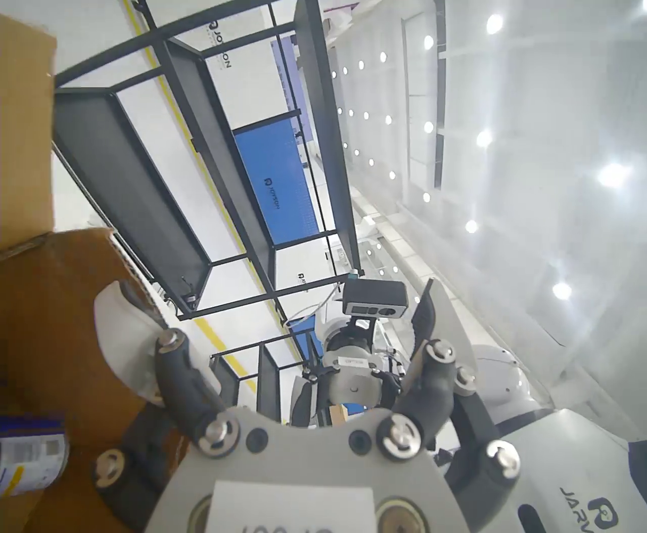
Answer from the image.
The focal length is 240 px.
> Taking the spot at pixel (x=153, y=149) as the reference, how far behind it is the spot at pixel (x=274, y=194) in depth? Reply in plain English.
0.97 m farther.
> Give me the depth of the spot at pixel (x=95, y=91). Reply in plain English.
0.72 m, roughly.
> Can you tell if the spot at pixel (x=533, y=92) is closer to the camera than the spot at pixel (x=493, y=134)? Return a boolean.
true
